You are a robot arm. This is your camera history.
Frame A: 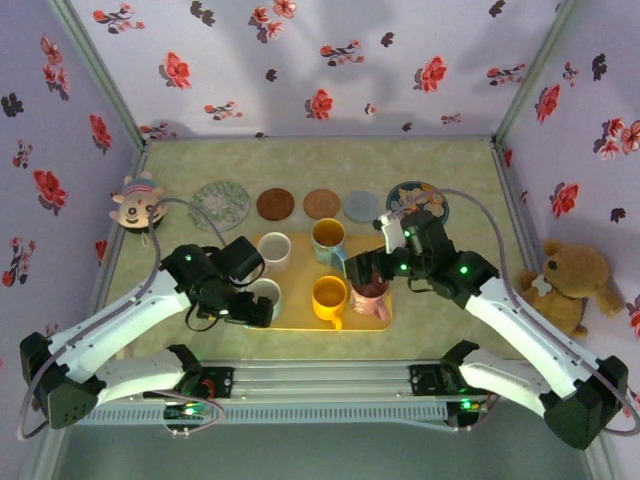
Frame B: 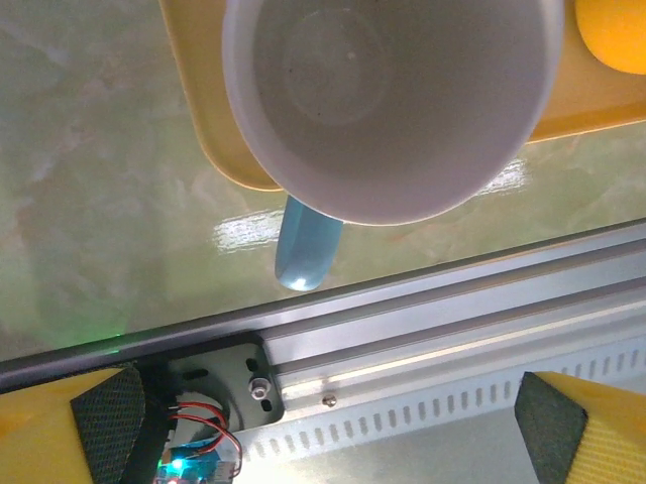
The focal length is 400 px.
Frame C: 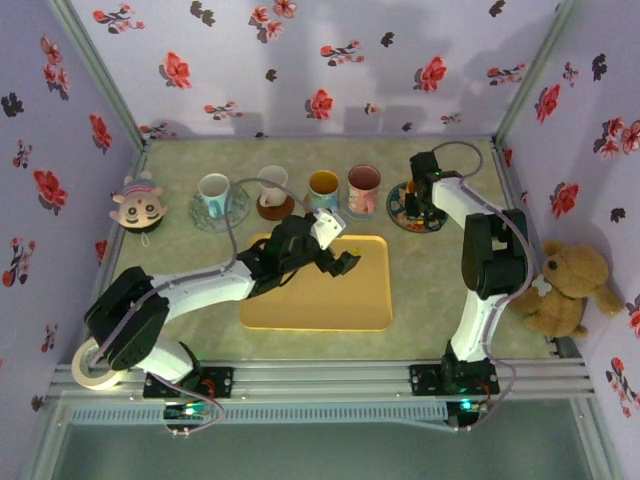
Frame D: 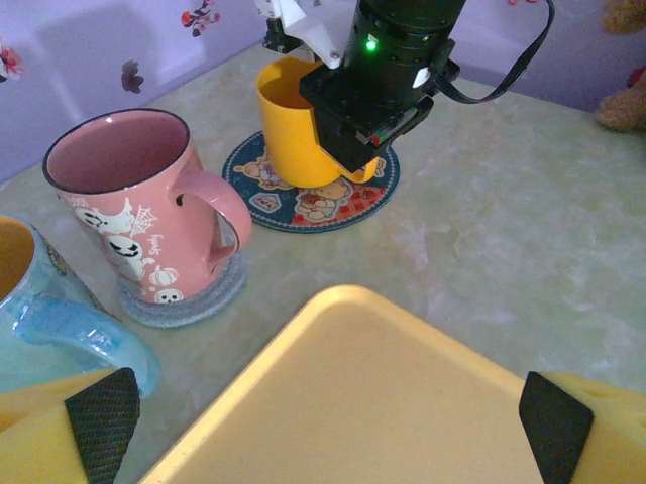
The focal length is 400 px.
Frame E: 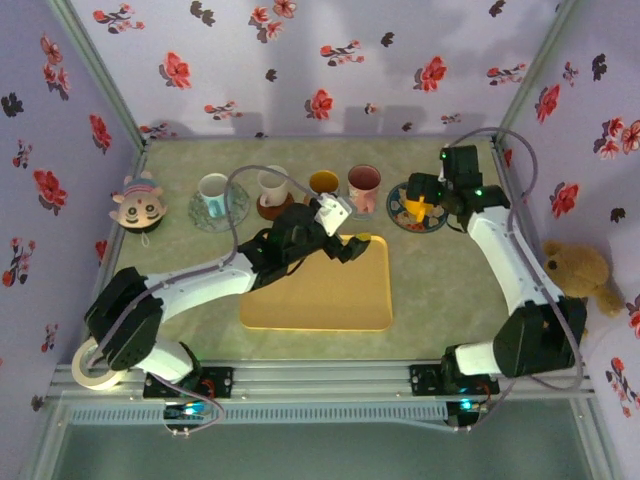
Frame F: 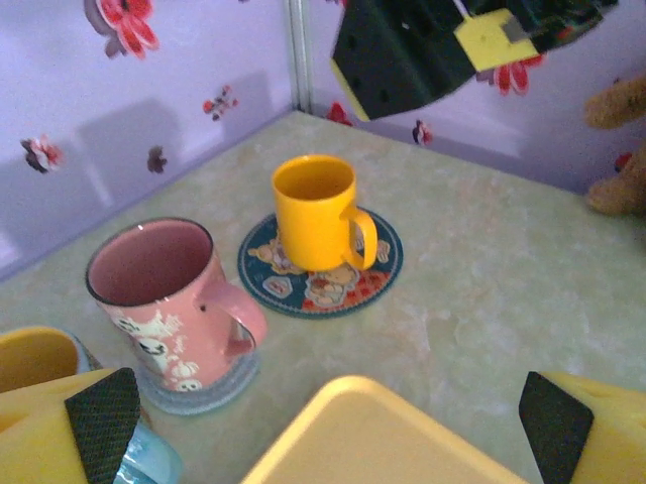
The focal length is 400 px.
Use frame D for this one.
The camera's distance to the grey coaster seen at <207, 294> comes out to thirty-one centimetres.
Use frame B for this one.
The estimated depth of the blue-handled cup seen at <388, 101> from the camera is nineteen centimetres.
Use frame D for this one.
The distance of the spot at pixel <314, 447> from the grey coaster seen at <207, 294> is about fourteen centimetres.
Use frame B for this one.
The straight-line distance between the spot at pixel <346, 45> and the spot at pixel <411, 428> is twenty-six centimetres.
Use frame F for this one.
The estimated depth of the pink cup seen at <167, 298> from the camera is twenty-five centimetres.
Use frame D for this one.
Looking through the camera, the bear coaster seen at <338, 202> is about thirty-eight centimetres away.
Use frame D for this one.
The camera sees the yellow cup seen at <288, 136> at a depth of thirty-three centimetres.
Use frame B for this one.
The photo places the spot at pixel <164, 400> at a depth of twenty-four centimetres.
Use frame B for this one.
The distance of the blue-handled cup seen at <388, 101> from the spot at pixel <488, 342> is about eighteen centimetres.
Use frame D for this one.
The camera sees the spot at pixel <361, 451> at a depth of twenty-three centimetres.
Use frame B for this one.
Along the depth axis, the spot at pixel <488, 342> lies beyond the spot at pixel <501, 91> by sixteen centimetres.
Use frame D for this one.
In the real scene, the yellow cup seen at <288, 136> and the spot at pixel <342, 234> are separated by ten centimetres, point to point.
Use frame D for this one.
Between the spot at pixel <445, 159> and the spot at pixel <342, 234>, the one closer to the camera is the spot at pixel <342, 234>.
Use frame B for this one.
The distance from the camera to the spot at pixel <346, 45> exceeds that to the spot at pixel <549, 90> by eight centimetres.
